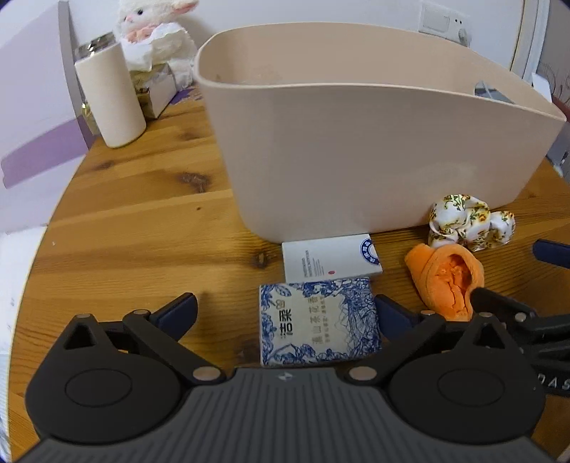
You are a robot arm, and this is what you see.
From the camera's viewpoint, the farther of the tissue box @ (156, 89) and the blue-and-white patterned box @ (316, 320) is the tissue box.
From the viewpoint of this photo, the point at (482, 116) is 10 cm away.
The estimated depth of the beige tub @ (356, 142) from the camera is 11 cm.
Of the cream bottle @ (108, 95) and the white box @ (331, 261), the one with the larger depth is the cream bottle.
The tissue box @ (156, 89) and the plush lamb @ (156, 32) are 12 cm apart.
